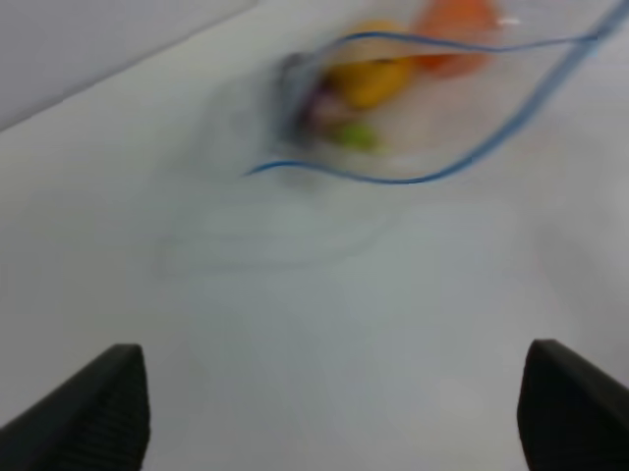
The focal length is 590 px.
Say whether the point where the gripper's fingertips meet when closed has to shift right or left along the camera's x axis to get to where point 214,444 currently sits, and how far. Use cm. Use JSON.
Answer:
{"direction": "left", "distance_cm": 7.1}

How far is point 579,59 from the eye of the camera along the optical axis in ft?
1.93

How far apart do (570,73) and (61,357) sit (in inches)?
20.14

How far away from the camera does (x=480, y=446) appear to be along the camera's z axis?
0.41 meters

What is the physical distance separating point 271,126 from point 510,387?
0.30 metres

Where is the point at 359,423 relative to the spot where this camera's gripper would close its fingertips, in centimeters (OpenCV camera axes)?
(2.3, 9.6, 28.5)

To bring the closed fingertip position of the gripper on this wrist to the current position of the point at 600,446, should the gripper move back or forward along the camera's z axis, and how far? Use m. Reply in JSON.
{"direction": "back", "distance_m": 0.030}

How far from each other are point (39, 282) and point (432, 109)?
36.7cm

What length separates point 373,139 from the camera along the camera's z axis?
0.54 meters

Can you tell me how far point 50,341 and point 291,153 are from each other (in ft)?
0.80

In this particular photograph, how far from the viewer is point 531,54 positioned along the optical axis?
0.59 m

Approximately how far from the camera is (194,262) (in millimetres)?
464

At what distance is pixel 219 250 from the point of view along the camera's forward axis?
0.47 meters

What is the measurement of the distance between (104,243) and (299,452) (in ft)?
0.73

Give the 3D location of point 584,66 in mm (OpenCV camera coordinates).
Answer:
(256, -168, 584)

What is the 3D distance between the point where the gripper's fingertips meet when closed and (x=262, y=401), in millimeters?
295

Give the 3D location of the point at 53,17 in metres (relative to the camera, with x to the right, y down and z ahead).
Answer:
(-0.230, -0.191, 0.518)

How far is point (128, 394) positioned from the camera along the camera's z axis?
111mm

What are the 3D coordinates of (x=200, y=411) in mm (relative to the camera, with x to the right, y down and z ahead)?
(-80, 115, 397)

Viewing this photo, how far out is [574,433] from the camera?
0.10m

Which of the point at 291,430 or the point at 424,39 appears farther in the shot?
the point at 424,39

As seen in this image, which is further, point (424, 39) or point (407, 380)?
point (424, 39)

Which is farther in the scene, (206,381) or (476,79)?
(476,79)

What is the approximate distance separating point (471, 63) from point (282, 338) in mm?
338

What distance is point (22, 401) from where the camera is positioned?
1.297ft
